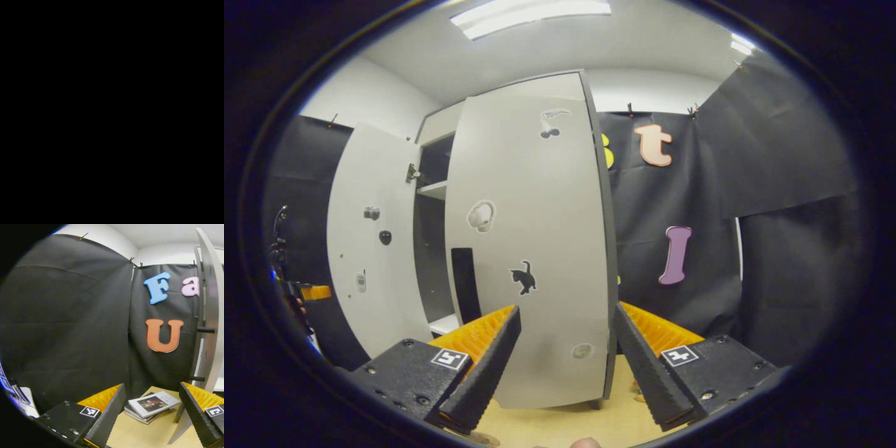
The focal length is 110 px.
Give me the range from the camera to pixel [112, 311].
The z-distance from the camera to pixel [112, 311] is 88.8 cm.

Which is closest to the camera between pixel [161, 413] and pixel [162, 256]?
In the depth comparison of pixel [161, 413] and pixel [162, 256], the closer one is pixel [161, 413].

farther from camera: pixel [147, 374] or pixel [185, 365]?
Ranking pixel [147, 374] and pixel [185, 365] by depth, the farther comes out as pixel [147, 374].

